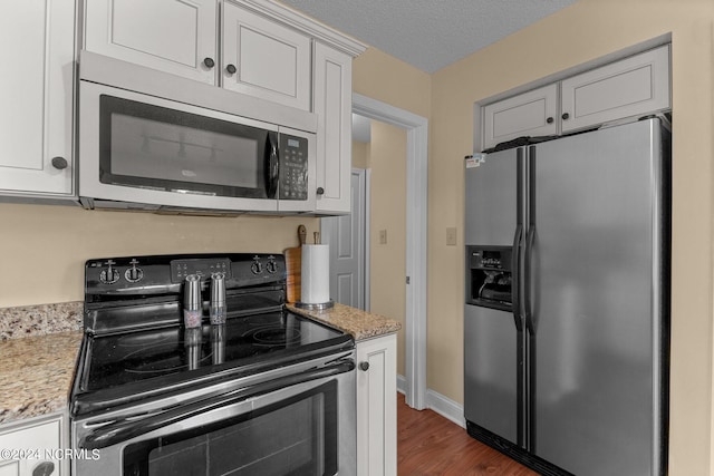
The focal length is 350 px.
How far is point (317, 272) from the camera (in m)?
1.69
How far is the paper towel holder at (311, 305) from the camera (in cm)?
169.3
